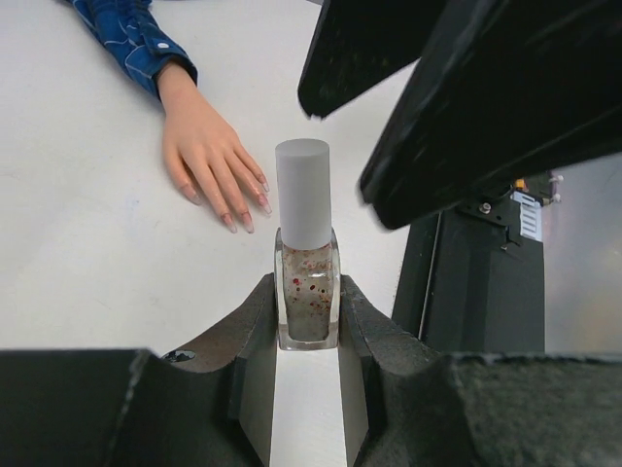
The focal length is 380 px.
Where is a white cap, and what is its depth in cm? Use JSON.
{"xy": [303, 160], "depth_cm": 10.2}
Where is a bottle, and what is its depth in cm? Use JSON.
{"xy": [307, 272], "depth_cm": 11.8}
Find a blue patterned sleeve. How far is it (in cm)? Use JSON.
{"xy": [123, 26], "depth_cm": 48.9}
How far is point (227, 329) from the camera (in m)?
0.092
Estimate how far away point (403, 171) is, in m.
0.068
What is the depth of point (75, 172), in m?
0.418
